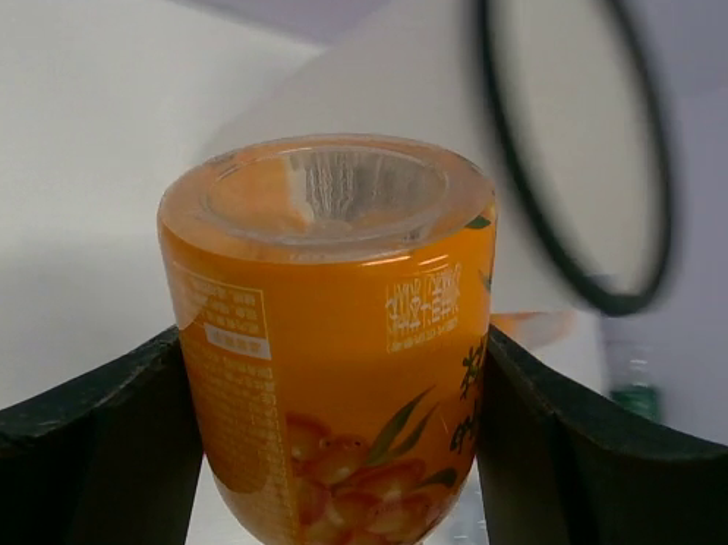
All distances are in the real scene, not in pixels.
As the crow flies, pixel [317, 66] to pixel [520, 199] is 5.2 in.
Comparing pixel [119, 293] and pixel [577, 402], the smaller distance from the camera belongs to pixel [577, 402].
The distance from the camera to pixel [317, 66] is 10.9 in.
